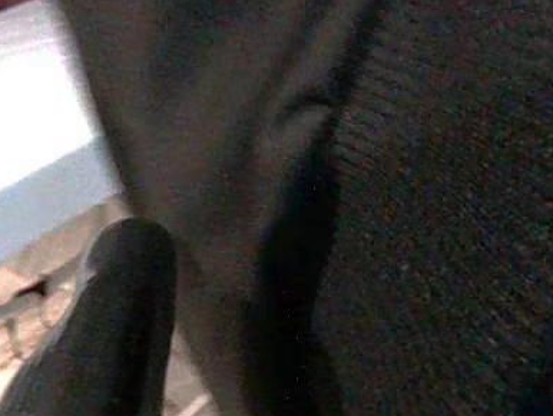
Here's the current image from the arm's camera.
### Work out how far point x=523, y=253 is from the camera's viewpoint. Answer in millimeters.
Estimated at 58 millimeters.

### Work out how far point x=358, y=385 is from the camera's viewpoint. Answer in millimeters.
Estimated at 75 millimeters.

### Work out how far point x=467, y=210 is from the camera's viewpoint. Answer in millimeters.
Estimated at 64 millimeters.

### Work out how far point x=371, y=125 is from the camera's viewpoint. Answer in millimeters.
Estimated at 77 millimeters.

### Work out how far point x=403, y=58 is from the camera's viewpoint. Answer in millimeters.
Estimated at 74 millimeters.

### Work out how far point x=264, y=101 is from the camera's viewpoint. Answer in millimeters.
Estimated at 89 millimeters.

